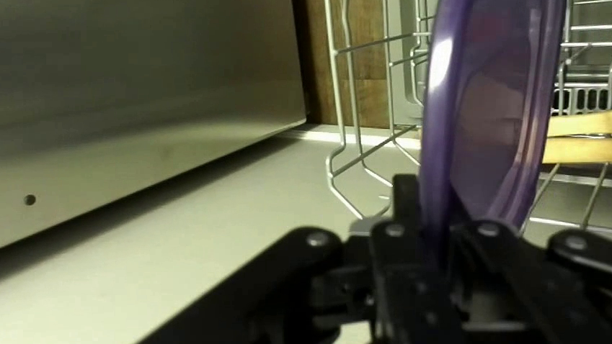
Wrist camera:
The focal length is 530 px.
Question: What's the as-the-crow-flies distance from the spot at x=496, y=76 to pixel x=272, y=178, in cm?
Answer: Around 78.1 cm.

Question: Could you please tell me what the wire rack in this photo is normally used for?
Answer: Holding dishes or other items

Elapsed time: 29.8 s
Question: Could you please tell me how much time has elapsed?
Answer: The elapsed time is 29.8 seconds.

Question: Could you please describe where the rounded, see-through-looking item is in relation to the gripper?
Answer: It is between the fingers of the gripper.

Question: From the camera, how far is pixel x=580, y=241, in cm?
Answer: Around 12.1 cm.

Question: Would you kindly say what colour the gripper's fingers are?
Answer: The gripper's fingers are black.

